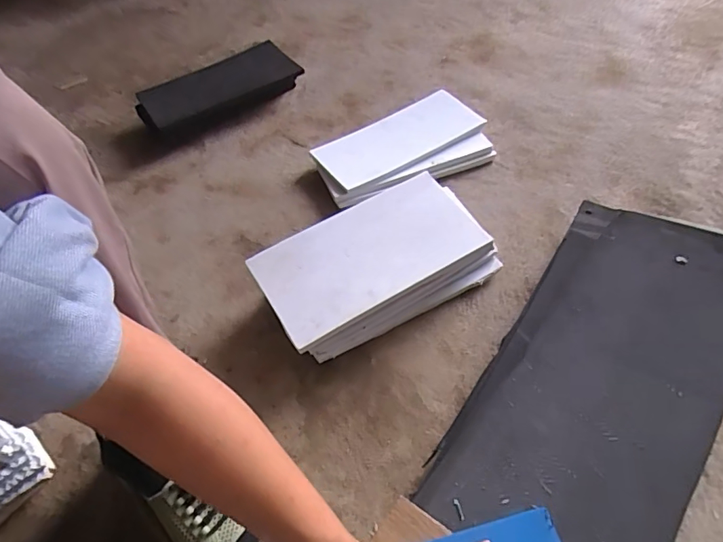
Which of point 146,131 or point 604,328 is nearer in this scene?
point 604,328

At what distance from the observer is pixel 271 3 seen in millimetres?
1191

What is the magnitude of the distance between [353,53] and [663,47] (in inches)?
25.04

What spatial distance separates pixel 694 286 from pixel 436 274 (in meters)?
0.297

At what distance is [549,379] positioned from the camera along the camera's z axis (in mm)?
503

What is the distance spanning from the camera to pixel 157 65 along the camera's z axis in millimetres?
1021

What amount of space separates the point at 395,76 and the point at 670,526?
84.6 cm

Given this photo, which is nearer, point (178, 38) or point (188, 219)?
point (188, 219)

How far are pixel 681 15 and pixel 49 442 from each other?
1.404 metres

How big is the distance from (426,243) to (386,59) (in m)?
0.540

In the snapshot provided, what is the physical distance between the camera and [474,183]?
0.768 m

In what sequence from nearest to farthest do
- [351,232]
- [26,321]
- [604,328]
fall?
[26,321] → [604,328] → [351,232]

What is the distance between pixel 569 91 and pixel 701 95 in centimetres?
23.4

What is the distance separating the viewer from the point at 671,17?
1.033 meters

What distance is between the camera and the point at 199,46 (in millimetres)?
1068

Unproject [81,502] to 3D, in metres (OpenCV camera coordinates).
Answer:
(-0.311, 0.257, 0.521)

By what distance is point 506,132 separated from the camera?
0.839 m

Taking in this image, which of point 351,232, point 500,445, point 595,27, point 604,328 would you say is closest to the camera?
point 500,445

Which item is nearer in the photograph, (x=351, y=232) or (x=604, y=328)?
(x=604, y=328)

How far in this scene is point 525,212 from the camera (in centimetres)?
72.5

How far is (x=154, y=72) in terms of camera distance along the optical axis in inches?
39.42

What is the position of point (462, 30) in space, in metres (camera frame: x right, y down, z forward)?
(0.222, -0.527, 1.029)

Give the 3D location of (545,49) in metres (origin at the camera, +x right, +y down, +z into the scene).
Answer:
(0.384, -0.462, 0.979)
